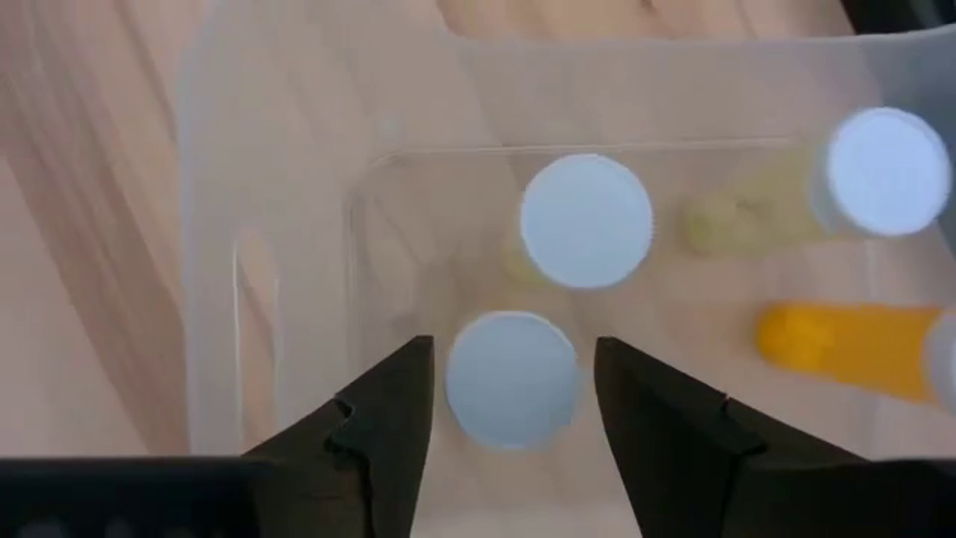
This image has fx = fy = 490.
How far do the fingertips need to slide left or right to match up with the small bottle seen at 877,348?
Close to 83 millimetres to the right.
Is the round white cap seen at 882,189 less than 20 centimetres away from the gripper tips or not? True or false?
true
